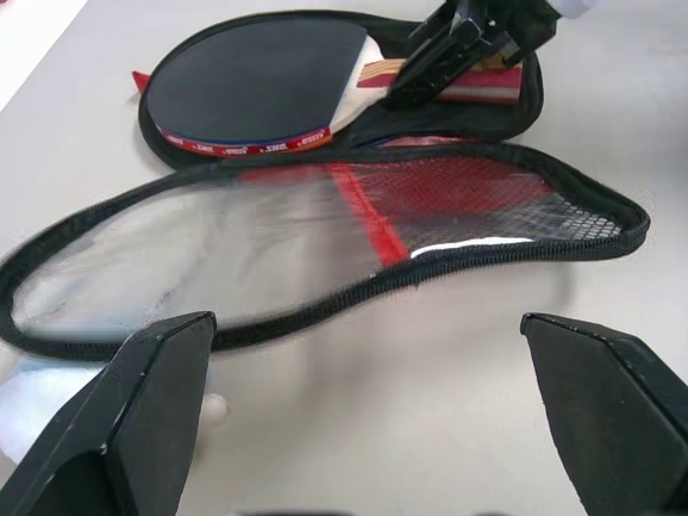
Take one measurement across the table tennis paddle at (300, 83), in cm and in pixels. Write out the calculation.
Real span ≈ 17.4 cm
Edges: (145, 97), (396, 75)
Span in the image = sqrt((396 - 145)^2 + (97 - 75)^2) = 252 px
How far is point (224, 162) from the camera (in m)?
0.274
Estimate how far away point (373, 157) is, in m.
0.252
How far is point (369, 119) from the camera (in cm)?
28.6
